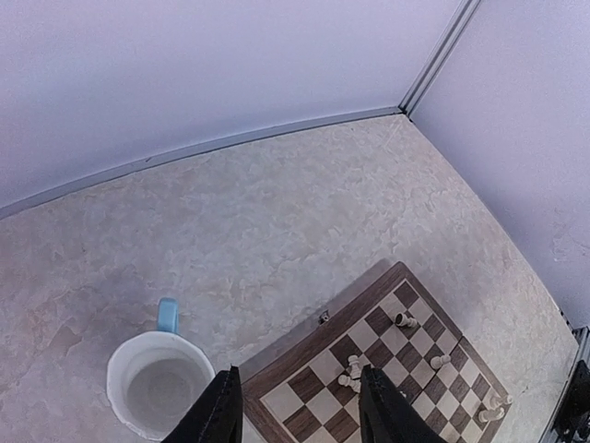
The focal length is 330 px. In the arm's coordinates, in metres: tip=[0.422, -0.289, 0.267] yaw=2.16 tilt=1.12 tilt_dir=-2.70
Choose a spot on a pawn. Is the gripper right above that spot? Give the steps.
Pawn: at (437, 362)
Where the gripper would land: (224, 415)
Error right in the picture ≈ 0.255 m
Error up in the picture ≈ 0.058 m
Picture right, in the arm's axes = (cos(yaw), sin(yaw)) = (cos(2.16), sin(2.16)) = (-0.556, 0.831)
Picture up, in the arm's axes = (-sin(yaw), cos(yaw)) = (-0.831, -0.556)
Move = error right * picture right + error up * picture up = 0.255 * (-0.556, 0.831) + 0.058 * (-0.831, -0.556) = (-0.190, 0.180) m
Target = tip + move = (0.422, -0.289) + (-0.190, 0.180) = (0.232, -0.109) m
Length of the move = sqrt((-0.190)^2 + 0.180^2) = 0.262 m
Lined up (within 0.02 m)? 0.262 >= 0.02, so no
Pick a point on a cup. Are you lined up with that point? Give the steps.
Cup: at (159, 373)
Where the gripper would land: (224, 415)
Error right in the picture ≈ -0.070 m
Error up in the picture ≈ 0.034 m
Picture right, in the arm's axes = (cos(yaw), sin(yaw)) = (cos(2.16), sin(2.16)) = (-0.556, 0.831)
Picture up, in the arm's axes = (-sin(yaw), cos(yaw)) = (-0.831, -0.556)
Move = error right * picture right + error up * picture up = -0.070 * (-0.556, 0.831) + 0.034 * (-0.831, -0.556) = (0.011, -0.077) m
Target = tip + move = (0.422, -0.289) + (0.011, -0.077) = (0.433, -0.366) m
Length of the move = sqrt(0.011^2 + (-0.077)^2) = 0.078 m
Lined up (within 0.02 m)? 0.078 >= 0.02, so no
